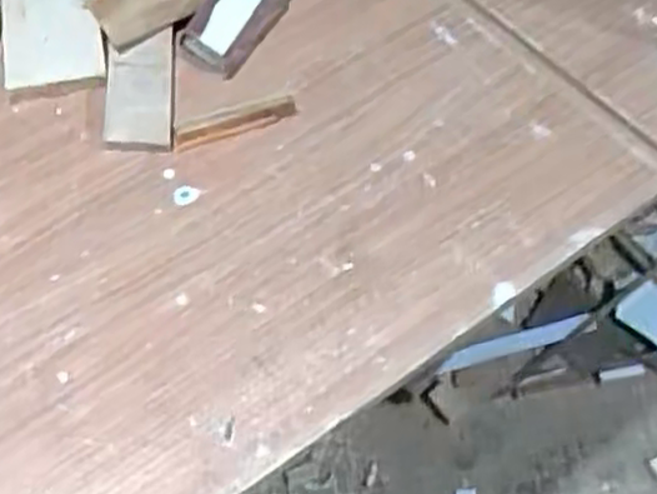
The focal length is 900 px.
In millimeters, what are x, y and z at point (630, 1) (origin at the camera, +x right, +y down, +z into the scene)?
(261, -216, 833)

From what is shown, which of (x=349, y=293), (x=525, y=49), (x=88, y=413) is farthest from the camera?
(x=525, y=49)

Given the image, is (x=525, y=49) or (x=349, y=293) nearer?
(x=349, y=293)

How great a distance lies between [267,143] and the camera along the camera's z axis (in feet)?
2.300

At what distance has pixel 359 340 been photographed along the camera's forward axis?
61.7 centimetres

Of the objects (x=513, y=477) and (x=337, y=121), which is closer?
(x=337, y=121)

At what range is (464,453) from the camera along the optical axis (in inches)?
54.26

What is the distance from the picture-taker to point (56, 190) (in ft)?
2.139

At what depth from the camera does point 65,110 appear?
2.273ft

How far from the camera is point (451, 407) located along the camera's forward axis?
1407mm

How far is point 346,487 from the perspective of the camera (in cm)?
132.8

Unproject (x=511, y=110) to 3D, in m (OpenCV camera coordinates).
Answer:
(0.144, -0.110, 0.751)

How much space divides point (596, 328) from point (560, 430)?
19.4 centimetres

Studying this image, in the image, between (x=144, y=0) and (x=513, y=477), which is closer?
(x=144, y=0)

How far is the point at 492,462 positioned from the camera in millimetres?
1376

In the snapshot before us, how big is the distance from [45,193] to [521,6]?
0.450 m

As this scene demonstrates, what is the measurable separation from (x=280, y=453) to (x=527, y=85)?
1.253 feet

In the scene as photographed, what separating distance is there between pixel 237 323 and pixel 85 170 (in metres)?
0.173

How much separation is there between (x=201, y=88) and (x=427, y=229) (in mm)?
212

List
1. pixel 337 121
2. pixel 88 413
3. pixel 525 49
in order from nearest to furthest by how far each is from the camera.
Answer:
pixel 88 413 → pixel 337 121 → pixel 525 49

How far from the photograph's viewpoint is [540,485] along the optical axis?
4.488 feet

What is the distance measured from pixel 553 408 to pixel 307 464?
1.286 ft

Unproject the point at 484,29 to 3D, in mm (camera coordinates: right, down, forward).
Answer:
(132, -188, 804)
